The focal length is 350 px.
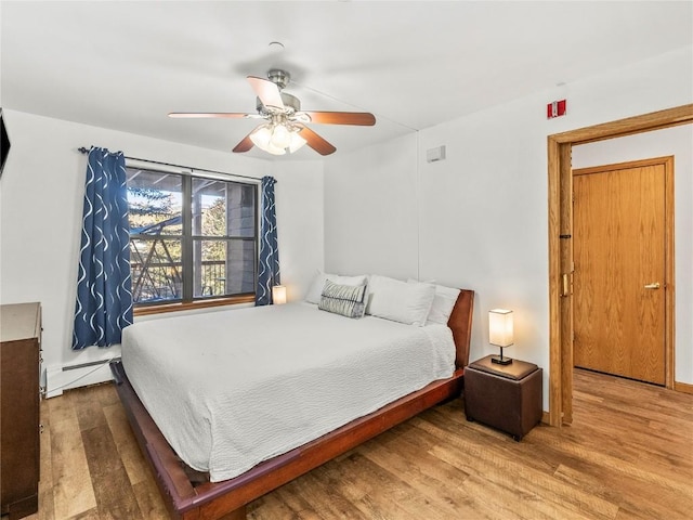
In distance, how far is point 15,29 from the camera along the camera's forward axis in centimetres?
190

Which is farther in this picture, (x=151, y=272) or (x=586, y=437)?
(x=151, y=272)

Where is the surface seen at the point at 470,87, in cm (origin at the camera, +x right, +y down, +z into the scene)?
(93, -130, 261)

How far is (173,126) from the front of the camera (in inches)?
132

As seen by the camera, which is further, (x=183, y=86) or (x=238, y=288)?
(x=238, y=288)

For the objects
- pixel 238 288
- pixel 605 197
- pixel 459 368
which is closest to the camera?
pixel 459 368

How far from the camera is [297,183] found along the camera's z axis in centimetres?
476

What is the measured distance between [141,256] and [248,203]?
145cm

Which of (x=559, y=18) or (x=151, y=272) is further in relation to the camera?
(x=151, y=272)

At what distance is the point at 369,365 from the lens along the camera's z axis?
2291mm

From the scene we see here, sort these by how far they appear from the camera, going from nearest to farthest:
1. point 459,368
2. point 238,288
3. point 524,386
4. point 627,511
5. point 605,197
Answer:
point 627,511 < point 524,386 < point 459,368 < point 605,197 < point 238,288

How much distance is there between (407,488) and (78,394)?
3.08 meters

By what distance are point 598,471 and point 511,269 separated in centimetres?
145

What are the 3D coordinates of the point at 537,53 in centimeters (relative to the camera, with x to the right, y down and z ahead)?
(119, -129, 216)

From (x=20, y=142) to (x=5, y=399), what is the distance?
8.10ft

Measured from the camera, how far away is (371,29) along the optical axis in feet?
6.22

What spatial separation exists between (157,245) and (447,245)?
3.20 meters

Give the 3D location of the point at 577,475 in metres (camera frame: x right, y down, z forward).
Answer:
(1.36, 1.27, 2.05)

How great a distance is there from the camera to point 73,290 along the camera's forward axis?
332 cm

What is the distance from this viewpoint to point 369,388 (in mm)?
2262

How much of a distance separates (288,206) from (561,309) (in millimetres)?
3381

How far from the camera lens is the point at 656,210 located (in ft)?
10.9

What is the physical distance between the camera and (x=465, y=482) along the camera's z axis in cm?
200
